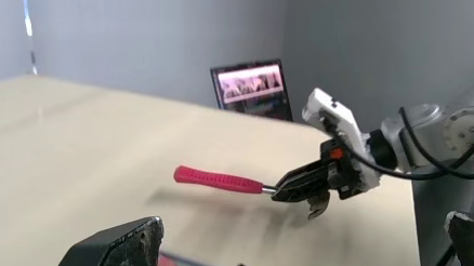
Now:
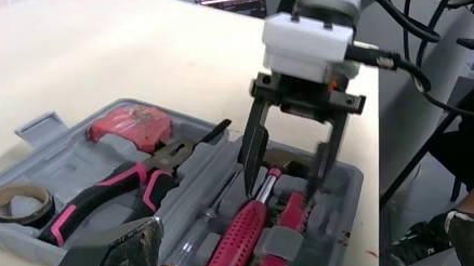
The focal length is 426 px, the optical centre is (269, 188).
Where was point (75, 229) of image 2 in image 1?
out of view
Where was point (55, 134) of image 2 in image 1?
out of view
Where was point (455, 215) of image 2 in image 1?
on the gripper
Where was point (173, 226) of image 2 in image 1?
out of view
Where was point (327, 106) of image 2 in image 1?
moved
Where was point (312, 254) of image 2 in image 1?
out of view
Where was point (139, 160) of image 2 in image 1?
out of view
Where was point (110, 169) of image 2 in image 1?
out of view
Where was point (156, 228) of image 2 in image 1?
on the gripper
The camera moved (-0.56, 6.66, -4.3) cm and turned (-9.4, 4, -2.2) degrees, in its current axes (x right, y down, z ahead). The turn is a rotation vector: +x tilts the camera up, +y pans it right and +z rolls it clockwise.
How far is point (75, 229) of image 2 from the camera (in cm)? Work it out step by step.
In image 1: out of view, so can't triangulate
Depth ≈ 26.2 cm
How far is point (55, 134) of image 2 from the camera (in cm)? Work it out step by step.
In image 1: out of view, so can't triangulate
Depth ≈ 33.3 cm
